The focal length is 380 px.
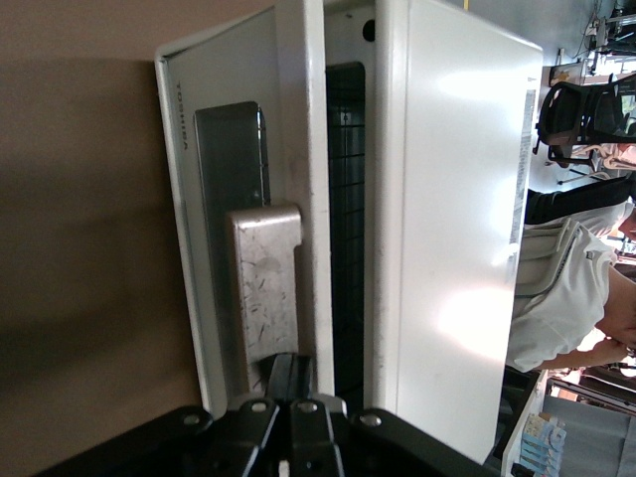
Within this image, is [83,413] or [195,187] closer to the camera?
[195,187]

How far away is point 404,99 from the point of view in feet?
0.491

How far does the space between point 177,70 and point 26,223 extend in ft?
0.434

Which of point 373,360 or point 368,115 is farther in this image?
point 373,360

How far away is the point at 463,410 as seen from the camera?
27.4cm

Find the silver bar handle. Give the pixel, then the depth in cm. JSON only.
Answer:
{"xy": [266, 279], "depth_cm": 14.0}

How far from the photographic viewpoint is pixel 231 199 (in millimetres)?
220

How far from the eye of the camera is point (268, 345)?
0.477 feet

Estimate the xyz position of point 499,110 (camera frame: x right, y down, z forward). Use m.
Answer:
(0.105, -0.076, 0.225)

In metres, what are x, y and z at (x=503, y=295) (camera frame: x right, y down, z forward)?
(0.141, 0.044, 0.297)

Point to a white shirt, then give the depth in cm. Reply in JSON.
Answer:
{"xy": [571, 288], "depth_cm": 100.7}

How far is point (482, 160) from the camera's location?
8.56 inches

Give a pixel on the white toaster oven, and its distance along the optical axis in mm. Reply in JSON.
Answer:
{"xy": [447, 220], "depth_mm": 195}

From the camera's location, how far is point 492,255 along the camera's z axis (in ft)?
0.850

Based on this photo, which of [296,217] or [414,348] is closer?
[296,217]

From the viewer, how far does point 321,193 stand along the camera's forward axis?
0.471 feet

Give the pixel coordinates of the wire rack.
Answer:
[345, 199]

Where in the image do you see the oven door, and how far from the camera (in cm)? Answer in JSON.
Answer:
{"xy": [234, 169], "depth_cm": 21.3}

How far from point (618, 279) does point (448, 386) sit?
3.490 feet

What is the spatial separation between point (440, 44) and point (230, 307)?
0.617ft

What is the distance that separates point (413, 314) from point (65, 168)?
0.233m

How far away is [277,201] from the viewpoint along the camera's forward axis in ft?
0.522
